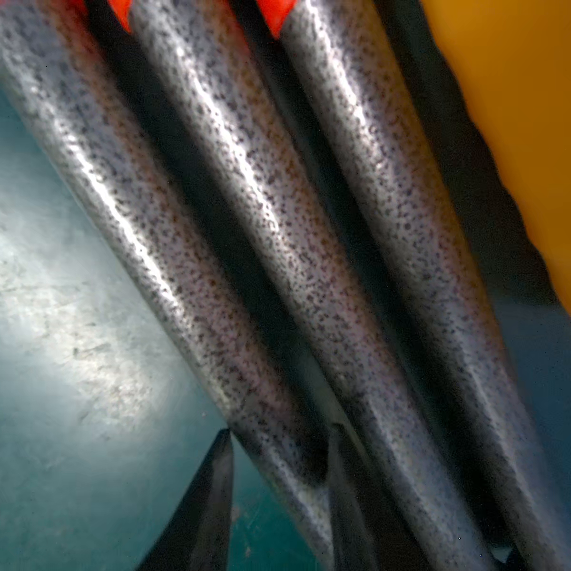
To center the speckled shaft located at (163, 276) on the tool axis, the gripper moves 32mm to the left and 52mm up.
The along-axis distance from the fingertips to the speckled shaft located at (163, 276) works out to 7mm.
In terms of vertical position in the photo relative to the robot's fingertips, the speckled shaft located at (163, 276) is further up.
